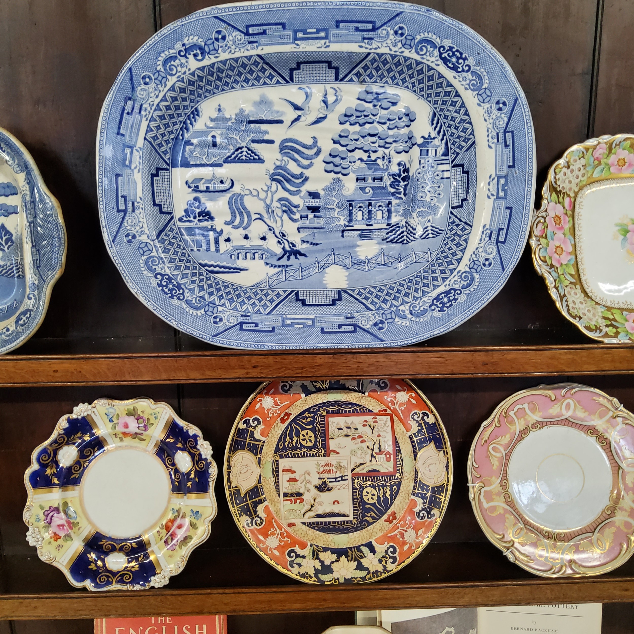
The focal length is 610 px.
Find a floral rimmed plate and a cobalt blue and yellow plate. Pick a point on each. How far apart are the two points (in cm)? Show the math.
Floral rimmed plate: pixel (338, 477), depth ≈ 70.3 cm
Cobalt blue and yellow plate: pixel (119, 494), depth ≈ 69.9 cm
Offset across the image ≈ 25.4 cm
Depth offset = 70.3 − 69.9 = 0.4 cm
Distance = √(offset across the image² + depth offset²) = √(25.4² + 0.4²) = 25.4 cm
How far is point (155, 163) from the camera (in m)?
0.64
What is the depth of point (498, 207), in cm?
63.0
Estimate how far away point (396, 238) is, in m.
0.66
